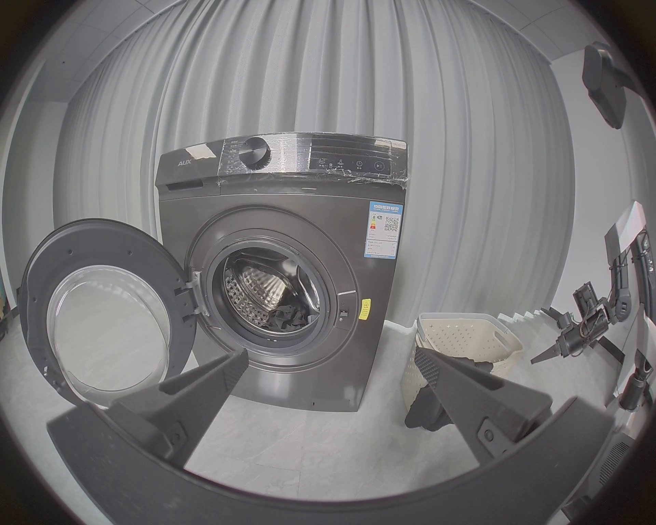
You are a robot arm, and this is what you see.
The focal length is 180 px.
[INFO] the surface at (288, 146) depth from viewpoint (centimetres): 30
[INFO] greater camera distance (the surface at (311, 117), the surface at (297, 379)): surface at (311, 117)
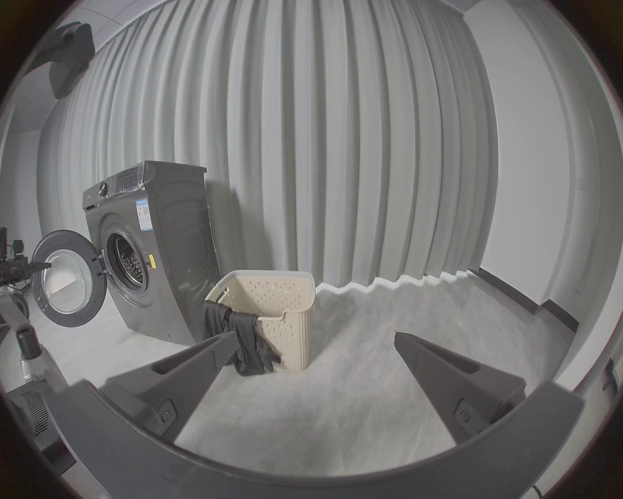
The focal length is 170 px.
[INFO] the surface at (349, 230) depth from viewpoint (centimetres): 106
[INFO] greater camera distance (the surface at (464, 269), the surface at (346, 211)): surface at (464, 269)
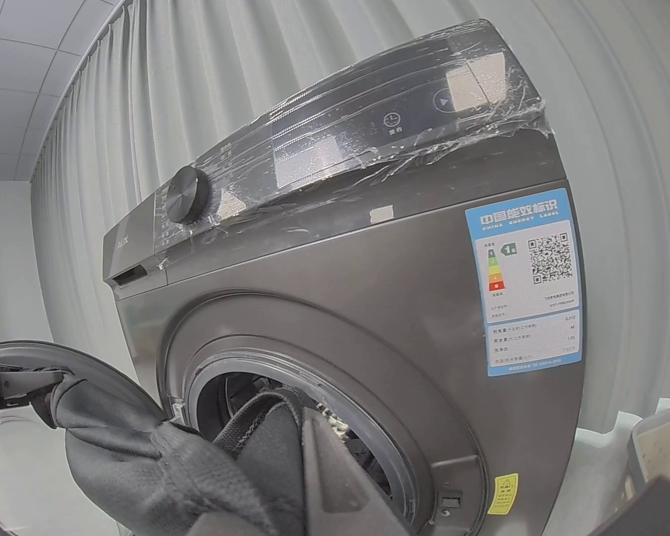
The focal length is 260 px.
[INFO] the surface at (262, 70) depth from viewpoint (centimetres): 74
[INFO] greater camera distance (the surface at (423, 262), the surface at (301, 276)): surface at (301, 276)
